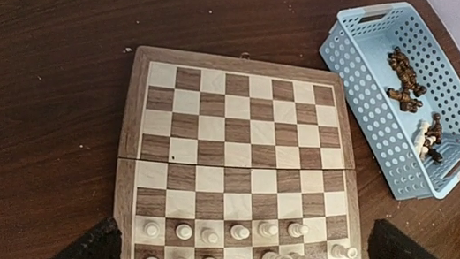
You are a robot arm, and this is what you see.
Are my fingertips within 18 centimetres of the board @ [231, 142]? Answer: No.
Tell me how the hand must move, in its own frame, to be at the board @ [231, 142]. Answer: Left: 1.6 centimetres, then down: 10.9 centimetres, then forward: 21.4 centimetres.
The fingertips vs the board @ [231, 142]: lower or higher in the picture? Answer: Lower.
